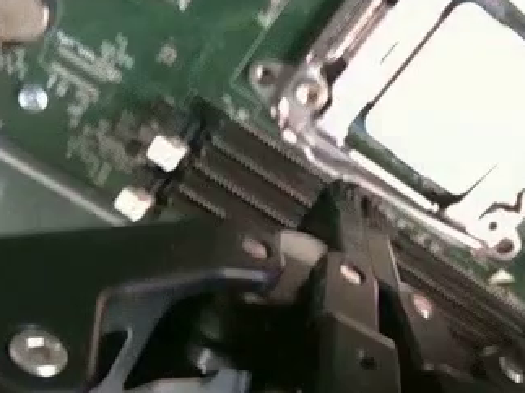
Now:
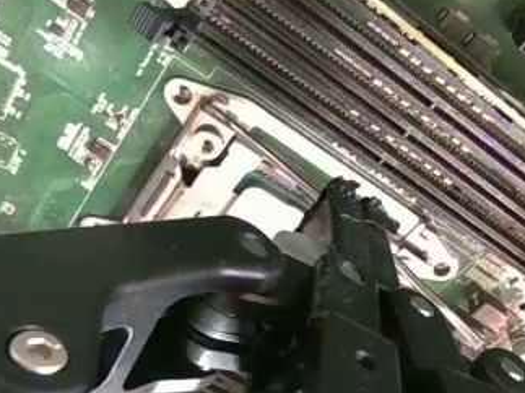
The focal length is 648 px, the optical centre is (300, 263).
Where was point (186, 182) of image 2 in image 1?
[388, 3]
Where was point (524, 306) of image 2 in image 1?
out of view
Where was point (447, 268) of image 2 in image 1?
out of view
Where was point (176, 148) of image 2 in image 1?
out of view
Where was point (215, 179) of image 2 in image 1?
out of view
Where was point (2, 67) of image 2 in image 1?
out of view
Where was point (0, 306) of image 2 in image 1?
on the gripper
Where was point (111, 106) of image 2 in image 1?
out of view
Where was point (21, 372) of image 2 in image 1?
on the gripper
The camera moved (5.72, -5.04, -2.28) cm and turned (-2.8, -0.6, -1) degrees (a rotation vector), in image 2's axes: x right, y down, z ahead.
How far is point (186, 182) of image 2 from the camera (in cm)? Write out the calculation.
Match in image 1: (388, 3)
Lens distortion: small
Corrected for the turn = (388, 3) rotated by (2.8, 0.6, 1) degrees = (402, -33)
Parallax in x = 402 - 186 = 216 px
Pixels from centre = 402 - 300 = 102 px
Depth = (focal length × move right - pixels from centre × move ahead) / parallax = (648 × 5.72 - 102 × (-2.28)) / 216 = (3706.56 - (-232.56)) / 216 = 3939.12 / 216 = 18.2 cm
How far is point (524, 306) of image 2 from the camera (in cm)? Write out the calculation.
Match in image 1: out of view, so can't triangulate
Depth by eye ≈ 20.8 cm
